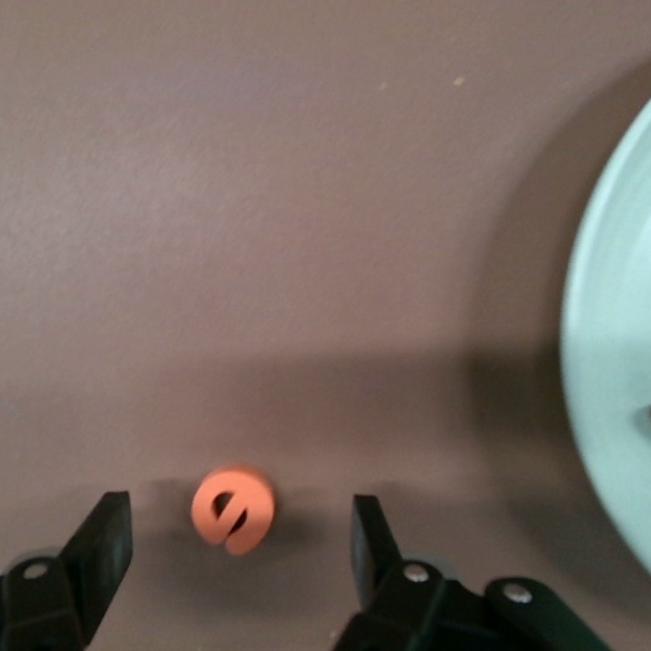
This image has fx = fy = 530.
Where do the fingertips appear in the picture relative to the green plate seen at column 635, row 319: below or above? Below.
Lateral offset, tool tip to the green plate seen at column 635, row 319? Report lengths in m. Right by 0.120 metres.
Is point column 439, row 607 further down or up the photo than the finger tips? Down.
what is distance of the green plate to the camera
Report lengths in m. 0.159 metres.
